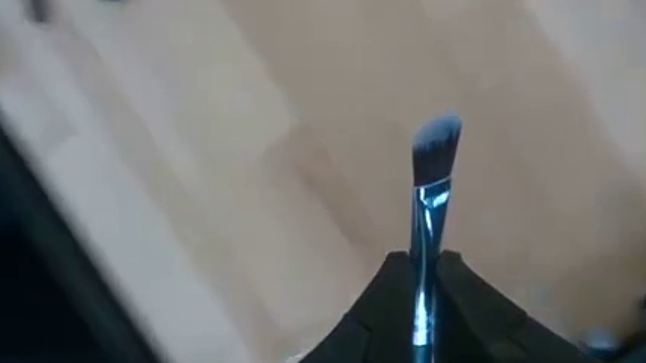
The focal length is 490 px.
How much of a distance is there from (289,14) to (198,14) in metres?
0.06

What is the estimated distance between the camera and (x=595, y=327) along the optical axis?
0.28 meters

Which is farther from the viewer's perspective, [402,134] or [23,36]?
[23,36]

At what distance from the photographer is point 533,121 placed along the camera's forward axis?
27.0 centimetres

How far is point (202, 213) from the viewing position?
0.35 metres

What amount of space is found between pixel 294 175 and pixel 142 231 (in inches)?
5.03

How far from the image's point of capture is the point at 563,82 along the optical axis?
26.1 centimetres

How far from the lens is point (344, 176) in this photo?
1.029 feet

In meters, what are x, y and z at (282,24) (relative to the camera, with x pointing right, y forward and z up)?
(-0.024, 0.311, 0.096)

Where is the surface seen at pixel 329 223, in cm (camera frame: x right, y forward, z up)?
(0.5, 32.2, -2.8)

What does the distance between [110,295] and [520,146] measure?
31.6 centimetres

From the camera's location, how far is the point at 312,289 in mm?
334

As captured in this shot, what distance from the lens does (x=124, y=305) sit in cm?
39.0

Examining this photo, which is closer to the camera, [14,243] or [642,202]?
[642,202]

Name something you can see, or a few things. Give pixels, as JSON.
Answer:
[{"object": "brush", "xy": [429, 210]}]

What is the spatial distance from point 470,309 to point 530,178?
0.23 m

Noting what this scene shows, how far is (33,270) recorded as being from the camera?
39.9 cm
